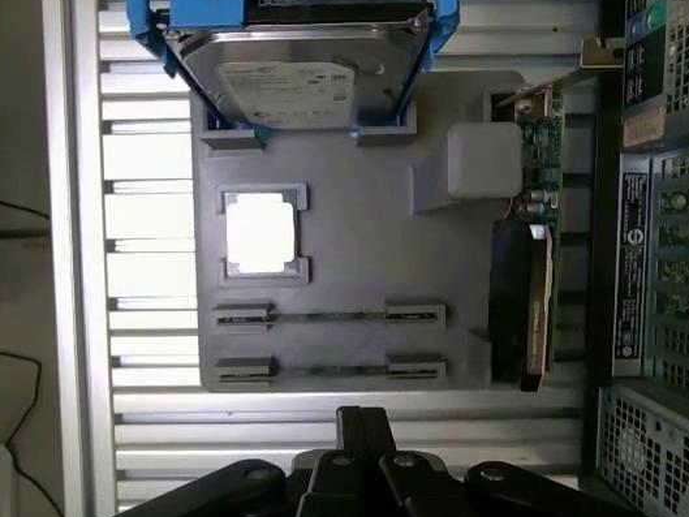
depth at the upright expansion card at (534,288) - 268 millimeters
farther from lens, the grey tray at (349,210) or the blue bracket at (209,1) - The grey tray
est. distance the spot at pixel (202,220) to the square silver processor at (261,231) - 43 millimeters
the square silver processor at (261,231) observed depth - 321 millimeters
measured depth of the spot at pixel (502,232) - 298 millimeters
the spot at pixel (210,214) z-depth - 333 millimeters
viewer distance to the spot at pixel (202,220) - 334 millimeters
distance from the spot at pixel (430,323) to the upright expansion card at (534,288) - 73 millimeters
